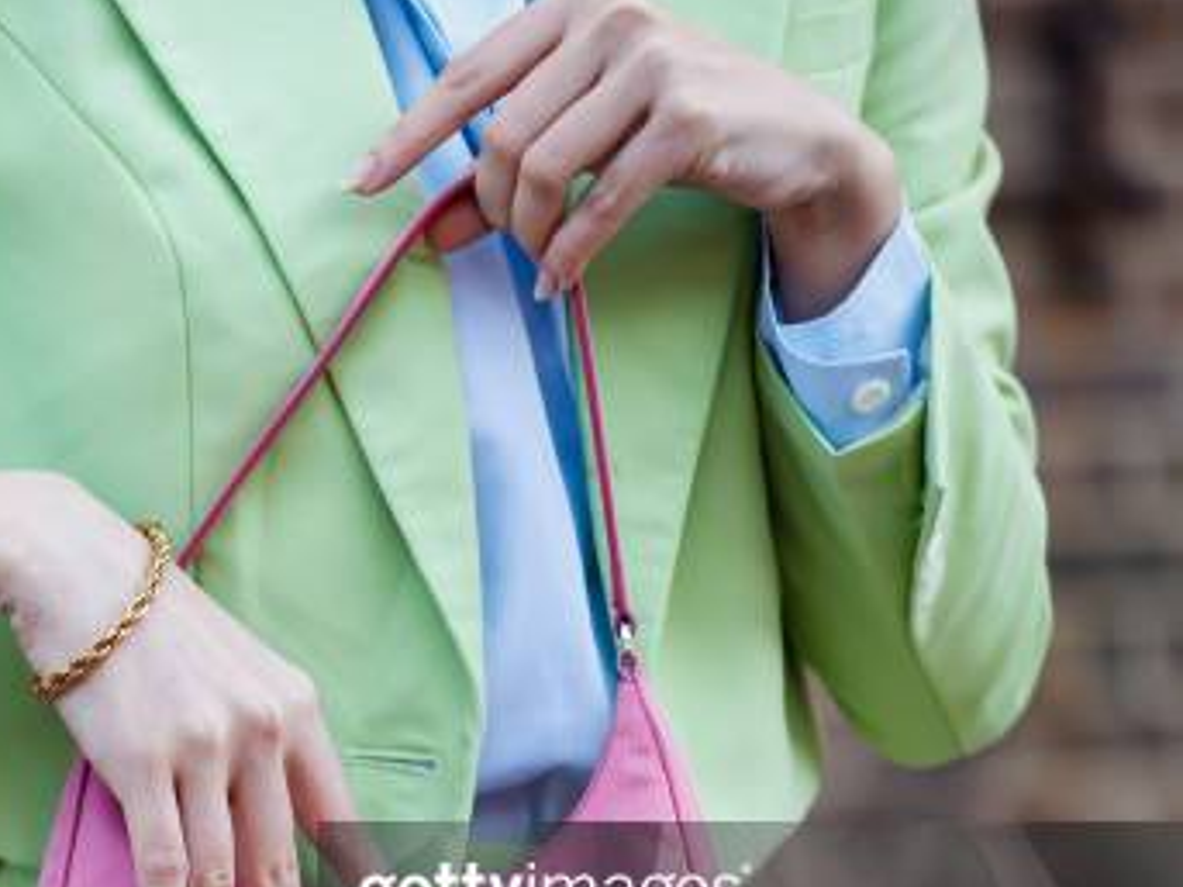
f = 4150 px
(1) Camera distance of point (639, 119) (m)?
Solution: 1.19
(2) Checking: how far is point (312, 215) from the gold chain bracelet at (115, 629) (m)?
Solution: 0.14
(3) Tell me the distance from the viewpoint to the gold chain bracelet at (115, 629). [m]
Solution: 1.18
